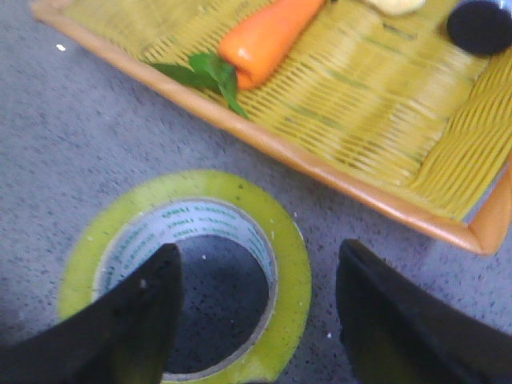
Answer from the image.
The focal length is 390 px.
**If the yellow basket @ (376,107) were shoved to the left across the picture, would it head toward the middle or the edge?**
the middle

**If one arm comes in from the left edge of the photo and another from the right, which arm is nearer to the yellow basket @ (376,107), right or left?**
right

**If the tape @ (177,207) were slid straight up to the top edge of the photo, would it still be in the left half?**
yes

